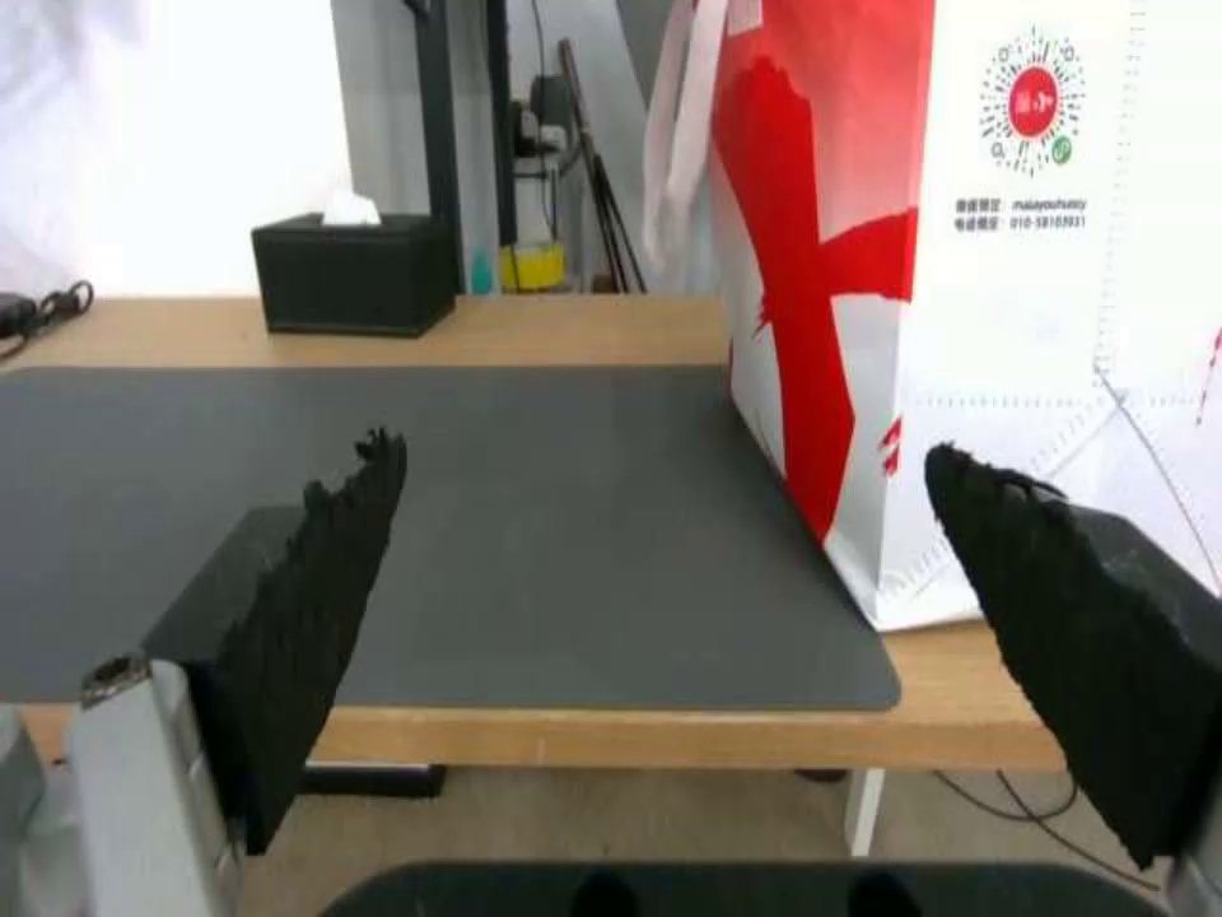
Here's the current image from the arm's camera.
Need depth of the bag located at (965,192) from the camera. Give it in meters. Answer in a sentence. From the viewpoint of this photo, the bag located at (965,192) is 0.270 m away.
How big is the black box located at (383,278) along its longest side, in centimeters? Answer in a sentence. In the real world, the longest dimension of the black box located at (383,278) is about 23.3 cm.
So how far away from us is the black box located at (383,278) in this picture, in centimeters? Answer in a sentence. The z-distance from the camera to the black box located at (383,278) is 71.8 cm.
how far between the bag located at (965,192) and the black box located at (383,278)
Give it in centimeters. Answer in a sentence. distance from the bag located at (965,192) to the black box located at (383,278) is roughly 62.1 cm
